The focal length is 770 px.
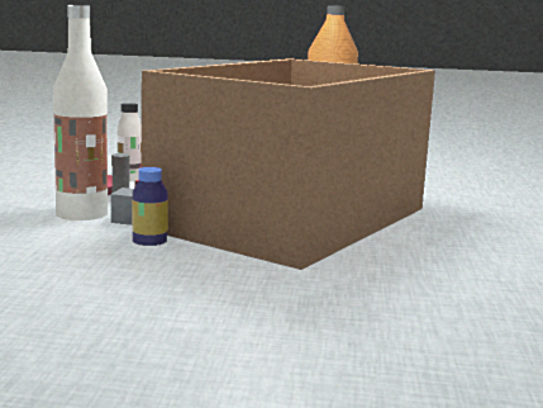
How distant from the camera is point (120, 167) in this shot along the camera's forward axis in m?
1.193

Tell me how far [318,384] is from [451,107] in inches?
79.62

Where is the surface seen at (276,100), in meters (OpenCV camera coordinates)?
(0.006, -0.122, 0.915)

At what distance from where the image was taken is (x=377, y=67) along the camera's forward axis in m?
1.237

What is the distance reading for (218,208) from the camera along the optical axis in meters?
0.994

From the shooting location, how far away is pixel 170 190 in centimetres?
103.2

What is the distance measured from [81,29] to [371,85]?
0.405 m

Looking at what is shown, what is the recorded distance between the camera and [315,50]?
1.358m

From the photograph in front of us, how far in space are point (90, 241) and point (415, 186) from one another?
510 mm

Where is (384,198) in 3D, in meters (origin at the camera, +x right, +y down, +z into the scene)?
(0.160, -0.008, 1.117)

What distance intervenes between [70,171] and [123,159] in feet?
0.407

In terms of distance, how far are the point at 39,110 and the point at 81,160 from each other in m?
1.129

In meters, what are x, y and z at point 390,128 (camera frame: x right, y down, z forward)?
(0.166, -0.106, 1.094)

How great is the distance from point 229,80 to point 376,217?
1.008 ft

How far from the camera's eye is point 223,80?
3.120 ft

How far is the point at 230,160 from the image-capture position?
0.968 m

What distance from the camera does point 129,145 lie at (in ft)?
4.368

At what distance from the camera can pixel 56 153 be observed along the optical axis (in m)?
1.091
